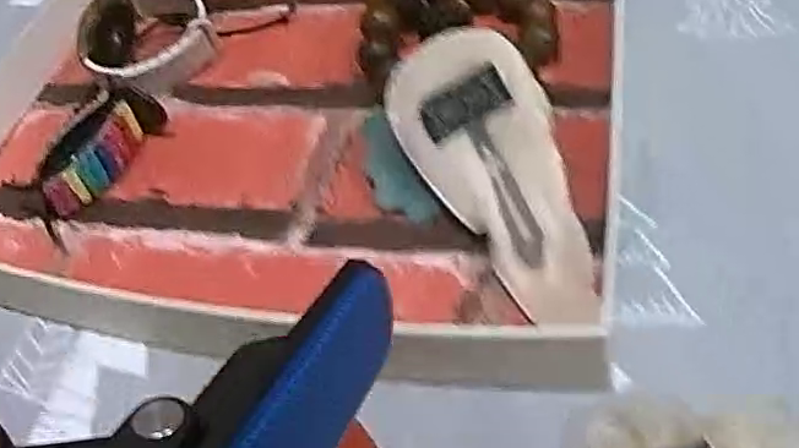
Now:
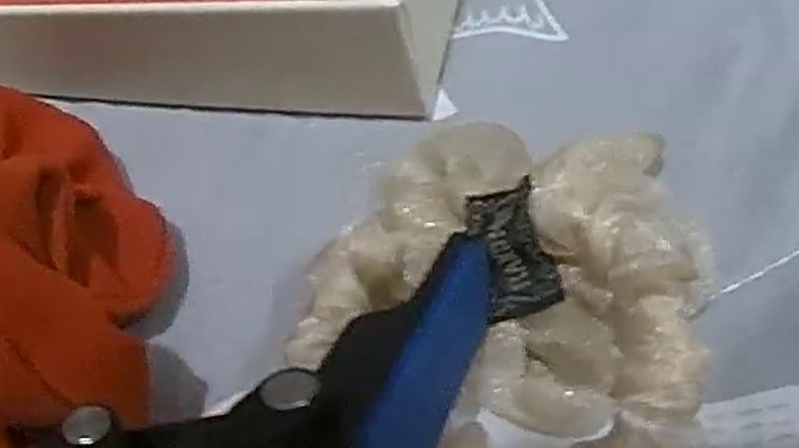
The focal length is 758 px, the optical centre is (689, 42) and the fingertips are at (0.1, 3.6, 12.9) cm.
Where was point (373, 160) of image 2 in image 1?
[578, 425]
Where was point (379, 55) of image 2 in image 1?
[585, 358]
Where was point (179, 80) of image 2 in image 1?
[412, 368]
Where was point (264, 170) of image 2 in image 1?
[489, 432]
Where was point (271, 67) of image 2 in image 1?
[490, 364]
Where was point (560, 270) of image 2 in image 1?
out of view
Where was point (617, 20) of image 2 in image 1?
[737, 306]
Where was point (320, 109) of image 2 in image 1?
[523, 384]
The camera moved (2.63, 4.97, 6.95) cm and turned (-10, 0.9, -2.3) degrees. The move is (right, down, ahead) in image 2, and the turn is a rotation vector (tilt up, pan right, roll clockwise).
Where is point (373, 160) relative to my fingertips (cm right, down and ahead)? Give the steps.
Match in image 1: (578, 425)
Lens distortion: significant, but it mostly cancels in the depth
With the camera's turn undone = (578, 425) rotated by (10, -0.9, 2.3) degrees = (562, 267)
Parallax in x = 562 - 373 = 189 px
Pixels from centre = 562 - 689 = -127 px
Depth = (focal length * move right - pixels from centre * move ahead) / parallax = (758 * 2.63 - (-127) * 6.95) / 189 = (1993.54 - (-882.65)) / 189 = 2876.19 / 189 = 15.2 cm
Right of the camera ≈ -6.8 cm
Down from the camera ≈ 2.6 cm
From the fingertips = (right, down, depth) - fingertips = (-6.8, 2.6, 15.2) - (0.1, 3.6, 12.9) = (-6.9, -1.0, 2.3) cm
Between the fingers? no
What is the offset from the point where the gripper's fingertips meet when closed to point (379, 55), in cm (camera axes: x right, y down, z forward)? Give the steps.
Match in image 1: (585, 358)
Lens distortion: significant, but it mostly cancels in the depth
With the camera's turn undone = (585, 358) rotated by (10, -0.9, 2.3) degrees = (569, 208)
Parallax in x = 569 - 379 = 190 px
Pixels from centre = 569 - 689 = -120 px
Depth = (focal length * move right - pixels from centre * move ahead) / parallax = (758 * 2.63 - (-120) * 6.95) / 190 = (1993.54 - (-834)) / 190 = 2827.54 / 190 = 14.9 cm
Right of the camera ≈ -6.4 cm
Down from the camera ≈ 0.3 cm
From the fingertips = (right, down, depth) - fingertips = (-6.4, 0.3, 14.9) - (0.1, 3.6, 12.9) = (-6.5, -3.3, 2.0) cm
Between the fingers? no
